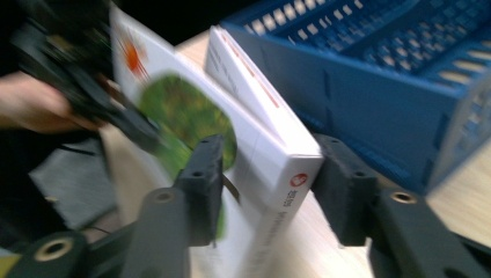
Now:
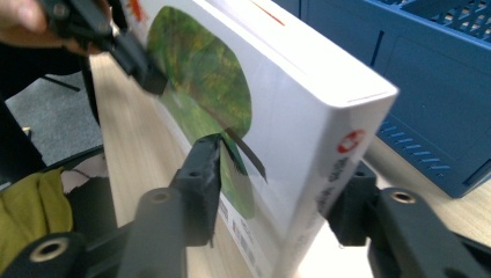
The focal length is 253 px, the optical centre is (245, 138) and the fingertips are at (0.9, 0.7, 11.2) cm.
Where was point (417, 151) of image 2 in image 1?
[378, 159]
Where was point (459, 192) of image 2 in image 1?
[421, 190]
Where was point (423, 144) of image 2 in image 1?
[381, 154]
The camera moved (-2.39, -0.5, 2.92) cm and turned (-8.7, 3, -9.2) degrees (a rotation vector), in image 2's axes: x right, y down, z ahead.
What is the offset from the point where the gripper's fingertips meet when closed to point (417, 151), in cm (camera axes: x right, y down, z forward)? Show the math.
Same point in image 1: (378, 159)
Lens distortion: small
With the camera's turn undone = (378, 159) rotated by (8.7, -3, 9.2) degrees = (359, 140)
Parallax in x = 359 - 417 = -58 px
Pixels from centre = 359 - 245 = 114 px
Depth = (focal length * move right - pixels from centre * move ahead) / parallax = (253 * (-2.39) - 114 * 2.92) / (-58) = (-604.67 - 332.88) / (-58) = -937.55 / (-58) = 16.2 cm
Right of the camera ~ 11.2 cm
Down from the camera ~ 0.8 cm
From the fingertips = (right, down, depth) - fingertips = (11.2, 0.8, 16.2) - (0.9, 0.7, 11.2) = (10.3, 0.1, 5.0) cm
Between the fingers? no
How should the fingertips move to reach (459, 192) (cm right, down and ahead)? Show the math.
Same point in image 1: (421, 190)
Lens distortion: small
With the camera's turn undone = (421, 190) rotated by (8.7, -3, 9.2) degrees = (391, 175)
Parallax in x = 391 - 459 = -68 px
Pixels from centre = 391 - 245 = 146 px
Depth = (focal length * move right - pixels from centre * move ahead) / parallax = (253 * (-2.39) - 146 * 2.92) / (-68) = (-604.67 - 426.32) / (-68) = -1030.99 / (-68) = 15.2 cm
Right of the camera ~ 13.0 cm
Down from the camera ~ 3.3 cm
From the fingertips = (right, down, depth) - fingertips = (13.0, 3.3, 15.2) - (0.9, 0.7, 11.2) = (12.1, 2.6, 4.0) cm
Between the fingers? no
